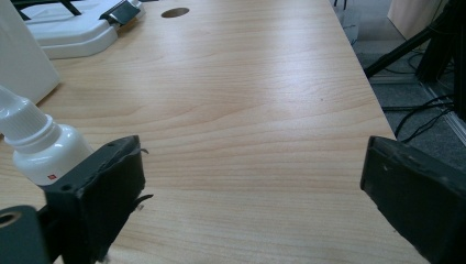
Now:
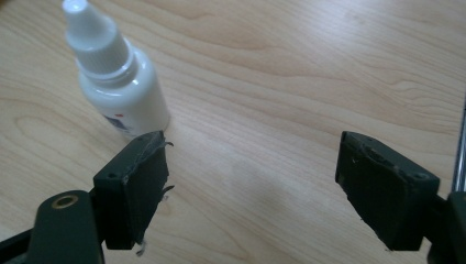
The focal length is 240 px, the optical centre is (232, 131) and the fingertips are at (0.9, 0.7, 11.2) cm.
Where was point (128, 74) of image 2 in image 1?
[49, 135]
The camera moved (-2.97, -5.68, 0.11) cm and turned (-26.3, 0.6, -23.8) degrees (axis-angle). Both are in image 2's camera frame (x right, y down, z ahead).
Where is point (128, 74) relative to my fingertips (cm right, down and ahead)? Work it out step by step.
Same point in image 1: (49, 135)
Lens distortion: small
With the camera's turn undone = (49, 135) rotated by (26.3, -0.6, 23.8) degrees = (51, -76)
Parallax in y = -76 - 74 = -150 px
Pixels from centre = -76 - 131 = -207 px
Depth = (focal length × move down - pixels from centre × move ahead) / parallax = (240 × (-5.68) - (-207) × 0.11) / (-150) = (-1363.2 - (-22.77)) / (-150) = -1340.43 / (-150) = 8.9 cm
Right of the camera = (x - centre x) × depth / focal length = (128 - 232) × 8.9 / 240 = -3.9 cm
Down from the camera = (y - centre y) × depth / focal length = (74 - 131) × 8.9 / 240 = -2.1 cm
From the fingertips = (right, down, depth) - fingertips = (-3.9, -2.1, 8.9) - (0.9, 0.7, 11.2) = (-4.8, -2.8, -2.3) cm
Is that point where the fingertips would close? no
